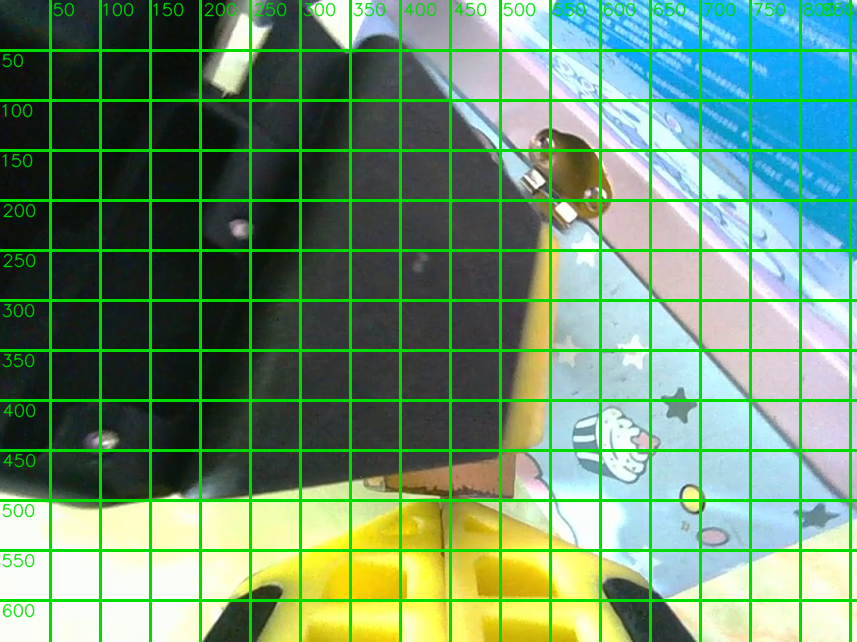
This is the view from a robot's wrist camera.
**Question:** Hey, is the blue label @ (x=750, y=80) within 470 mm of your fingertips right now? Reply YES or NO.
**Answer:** YES

